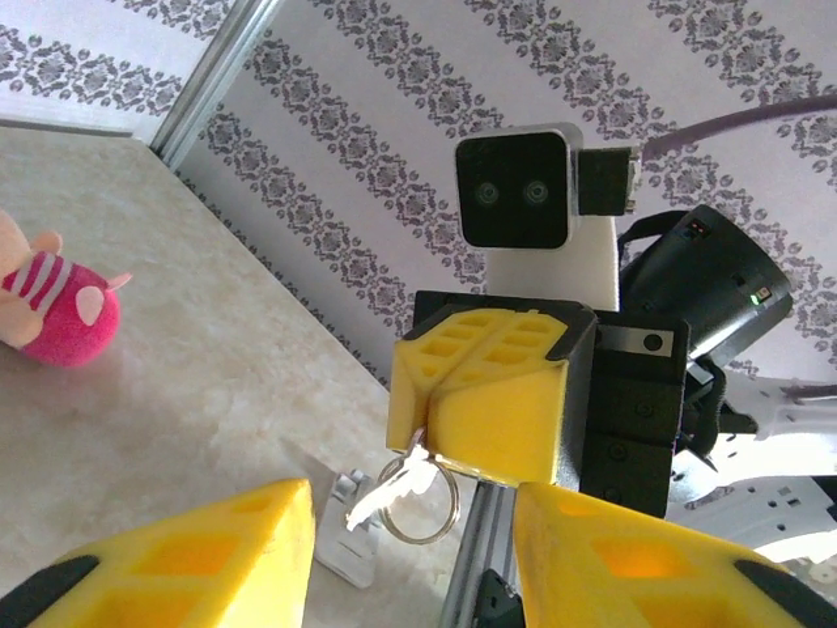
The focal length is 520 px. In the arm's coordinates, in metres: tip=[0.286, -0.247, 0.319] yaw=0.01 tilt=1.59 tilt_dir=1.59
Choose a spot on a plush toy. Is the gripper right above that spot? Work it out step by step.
Plush toy: pixel (59, 308)
Spot straight below the gripper: below the image
Gap right in the image ≈ -0.143 m
Gap up in the image ≈ 0.266 m
Image right, in the arm's axes = (cos(yaw), sin(yaw)) = (cos(0.01), sin(0.01)) = (1.000, 0.010)
Image up, in the arm's axes = (-sin(yaw), cos(yaw)) = (-0.010, 1.000)
Move = gap right × image right + gap up × image up = -0.143 × (1.000, 0.010) + 0.266 × (-0.010, 1.000) = (-0.146, 0.265) m
Goal = tip + move = (0.286, -0.247) + (-0.146, 0.265) = (0.140, 0.018) m
Distance to move = √((-0.146)² + 0.265²) = 0.303 m
Lined up (within 0.02 m)? 0.303 ≥ 0.02, so no
